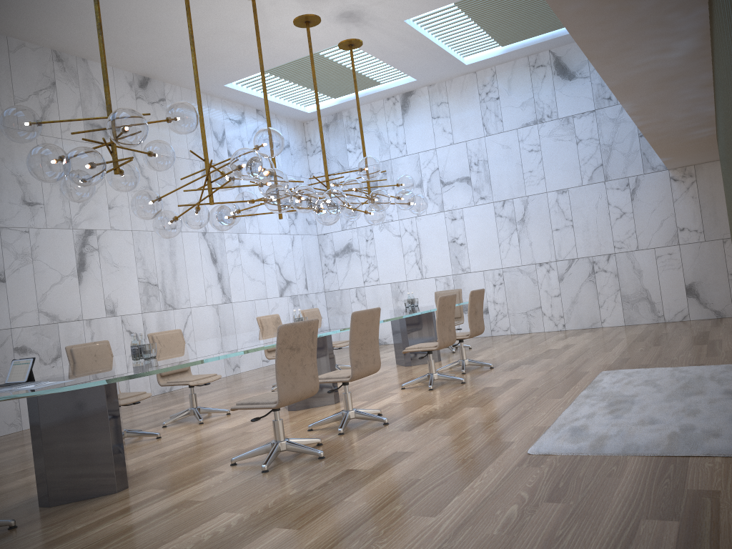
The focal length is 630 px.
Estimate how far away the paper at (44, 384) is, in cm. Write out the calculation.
Edge pixels: (20, 387), (69, 380)
Actual span ≈ 29.8 cm
Span in the image = √((69 - 20)² + (387 - 380)²) = 49 px
Distance = focal length × actual span / span in the image = 630 × 29.8 / 49 = 383.1 cm
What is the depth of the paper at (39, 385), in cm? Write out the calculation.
Edge pixels: (8, 389), (70, 380)
Actual span ≈ 37.3 cm
Span in the image = √((70 - 8)² + (389 - 380)²) = 63 px
Distance = focal length × actual span / span in the image = 630 × 37.3 / 63 = 373.0 cm
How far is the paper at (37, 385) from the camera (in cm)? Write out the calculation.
Edge pixels: (4, 388), (70, 380)
Actual span ≈ 39.7 cm
Span in the image = √((70 - 4)² + (388 - 380)²) = 66 px
Distance = focal length × actual span / span in the image = 630 × 39.7 / 66 = 379.0 cm
